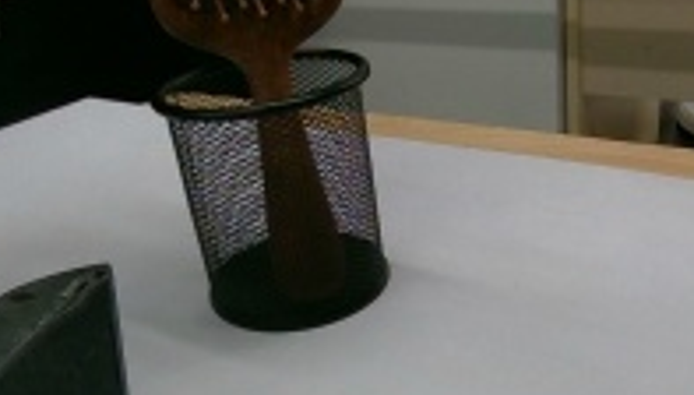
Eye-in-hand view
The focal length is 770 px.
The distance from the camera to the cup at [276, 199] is 31 cm.
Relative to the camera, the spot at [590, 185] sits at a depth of 43 cm.
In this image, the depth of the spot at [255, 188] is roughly 31 cm.
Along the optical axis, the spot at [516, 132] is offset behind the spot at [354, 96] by 25 cm.
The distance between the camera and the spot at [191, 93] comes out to 35 cm.
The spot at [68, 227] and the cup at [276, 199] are 21 cm apart.
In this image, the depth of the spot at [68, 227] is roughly 46 cm.
